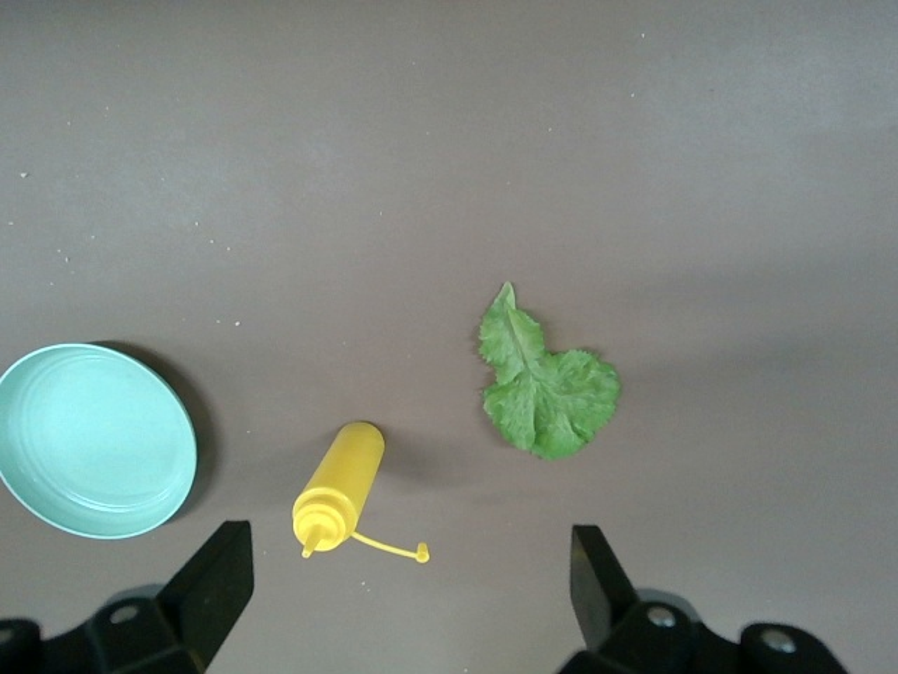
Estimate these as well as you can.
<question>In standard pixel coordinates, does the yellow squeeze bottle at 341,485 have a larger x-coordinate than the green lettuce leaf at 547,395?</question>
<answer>no</answer>
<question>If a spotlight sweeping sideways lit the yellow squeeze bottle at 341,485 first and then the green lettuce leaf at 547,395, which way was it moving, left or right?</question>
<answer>right</answer>
